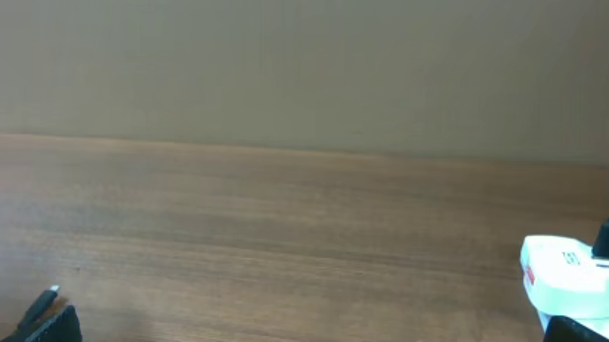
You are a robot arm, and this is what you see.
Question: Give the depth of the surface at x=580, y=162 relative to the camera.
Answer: 588mm.

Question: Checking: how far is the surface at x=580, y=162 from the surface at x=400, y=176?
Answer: 231mm.

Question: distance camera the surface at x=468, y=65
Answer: 560mm.

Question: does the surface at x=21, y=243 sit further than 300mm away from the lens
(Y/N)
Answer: Y.

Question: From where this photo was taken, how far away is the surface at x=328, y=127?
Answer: 624mm.

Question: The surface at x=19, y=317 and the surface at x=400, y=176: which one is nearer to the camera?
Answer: The surface at x=19, y=317.

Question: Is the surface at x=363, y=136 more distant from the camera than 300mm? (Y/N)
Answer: Y.

